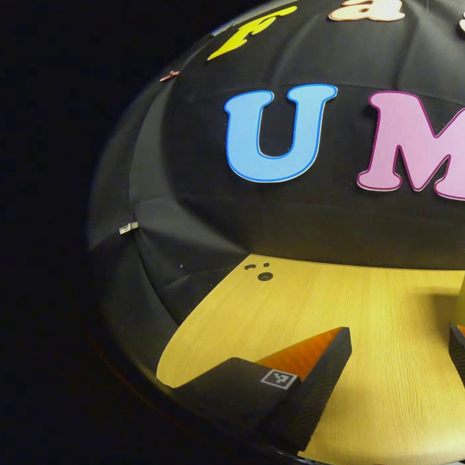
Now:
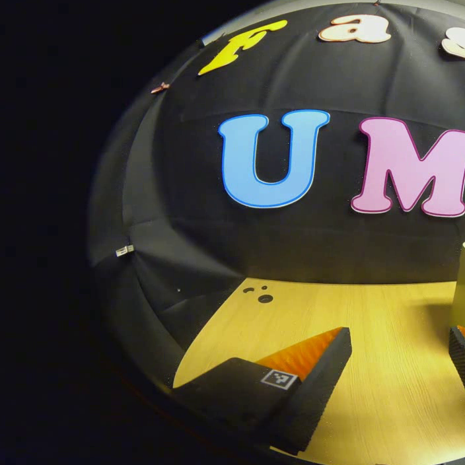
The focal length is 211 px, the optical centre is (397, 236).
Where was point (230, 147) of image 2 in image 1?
[235, 123]
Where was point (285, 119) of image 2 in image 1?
[291, 94]
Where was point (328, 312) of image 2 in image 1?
[328, 294]
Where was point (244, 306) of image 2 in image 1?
[242, 283]
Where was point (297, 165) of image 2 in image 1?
[301, 139]
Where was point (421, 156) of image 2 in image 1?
[436, 133]
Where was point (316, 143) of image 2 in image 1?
[322, 116]
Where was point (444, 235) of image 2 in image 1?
[457, 220]
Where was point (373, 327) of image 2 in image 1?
[371, 314]
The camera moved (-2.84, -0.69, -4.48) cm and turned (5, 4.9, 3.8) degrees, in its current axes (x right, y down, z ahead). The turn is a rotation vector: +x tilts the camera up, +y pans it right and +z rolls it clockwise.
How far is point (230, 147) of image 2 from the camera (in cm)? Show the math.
Same point in image 1: (235, 123)
Lens distortion: too large to triangulate
Depth: about 39.9 cm
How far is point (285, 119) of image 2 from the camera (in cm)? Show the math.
Same point in image 1: (291, 94)
Lens distortion: too large to triangulate
Depth: about 41.4 cm
